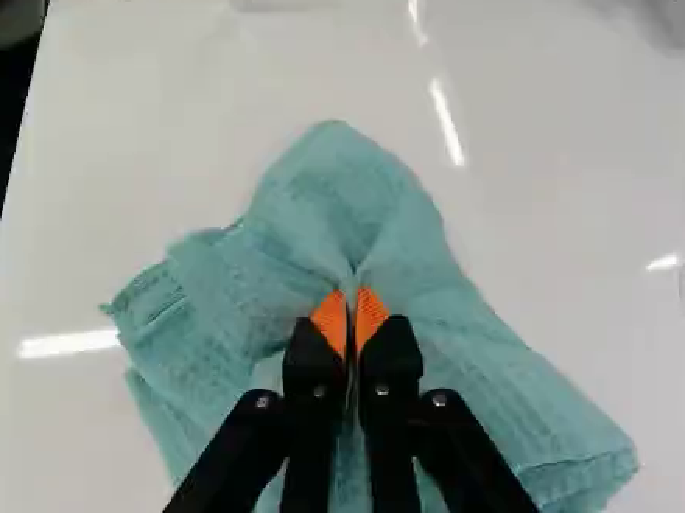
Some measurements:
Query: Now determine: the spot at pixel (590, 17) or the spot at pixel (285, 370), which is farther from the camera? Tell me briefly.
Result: The spot at pixel (590, 17), by depth.
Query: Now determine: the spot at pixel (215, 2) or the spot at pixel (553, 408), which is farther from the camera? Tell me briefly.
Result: The spot at pixel (215, 2), by depth.
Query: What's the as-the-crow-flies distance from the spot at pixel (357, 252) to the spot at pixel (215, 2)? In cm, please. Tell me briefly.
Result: My estimate is 26.4cm.
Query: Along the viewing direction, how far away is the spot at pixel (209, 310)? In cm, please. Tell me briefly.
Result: 20.3cm.
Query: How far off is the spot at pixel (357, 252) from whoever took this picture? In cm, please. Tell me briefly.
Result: The camera is 21.1cm from the spot at pixel (357, 252).
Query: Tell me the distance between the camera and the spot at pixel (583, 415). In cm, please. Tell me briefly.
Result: Somewhere near 18.4cm.
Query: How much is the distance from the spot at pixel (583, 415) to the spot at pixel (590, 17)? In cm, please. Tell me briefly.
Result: About 31.6cm.
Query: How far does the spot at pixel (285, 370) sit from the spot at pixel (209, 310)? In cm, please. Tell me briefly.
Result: approx 9.3cm
